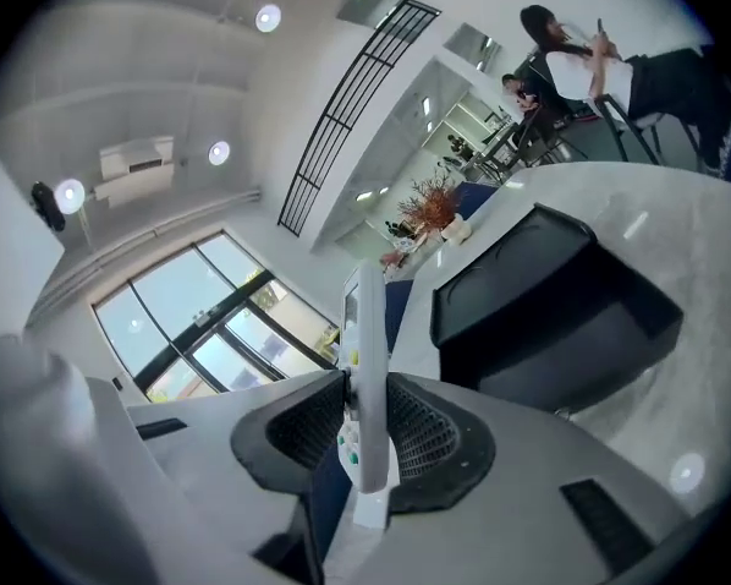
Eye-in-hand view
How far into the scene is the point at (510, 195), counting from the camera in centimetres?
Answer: About 47 cm.
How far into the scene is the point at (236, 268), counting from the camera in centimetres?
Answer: About 383 cm.
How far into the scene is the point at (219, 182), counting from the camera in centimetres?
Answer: About 372 cm.
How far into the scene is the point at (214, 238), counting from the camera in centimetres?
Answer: About 383 cm.
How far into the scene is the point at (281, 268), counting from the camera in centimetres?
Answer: About 414 cm.
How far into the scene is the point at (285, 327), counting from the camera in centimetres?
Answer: About 376 cm.
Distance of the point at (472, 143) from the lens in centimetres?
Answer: The depth is 375 cm.
